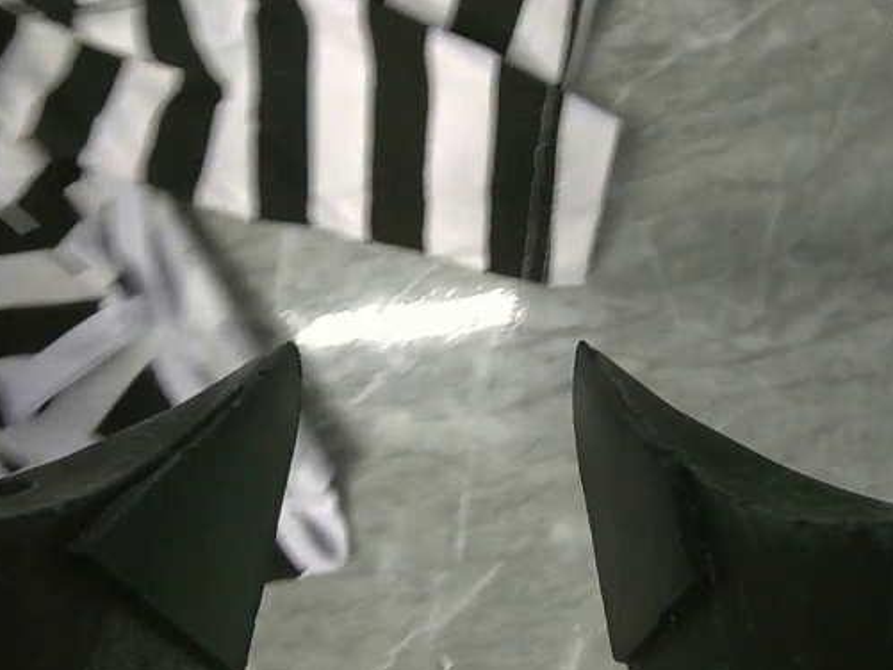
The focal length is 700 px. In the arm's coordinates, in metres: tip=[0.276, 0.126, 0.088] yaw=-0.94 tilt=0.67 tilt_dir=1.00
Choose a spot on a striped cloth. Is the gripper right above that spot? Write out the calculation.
Striped cloth: at (330, 41)
Going straight down, the gripper lands at: (508, 279)
Offset right in the image: about -0.050 m
Offset up in the image: about 0.070 m
Image right, in the arm's axes = (cos(yaw), sin(yaw)) = (cos(-0.94), sin(-0.94)) = (0.590, -0.808)
Image up, in the arm's axes = (-sin(yaw), cos(yaw)) = (0.808, 0.590)
Move = offset right * image right + offset up * image up = -0.050 * (0.590, -0.808) + 0.070 * (0.808, 0.590) = (0.027, 0.082) m
New position = tip + move = (0.276, 0.126) + (0.027, 0.082) = (0.303, 0.208) m
Length of the move = sqrt(0.027^2 + 0.082^2) = 0.086 m
Lined up (within 0.02 m)? 0.086 >= 0.02, so no
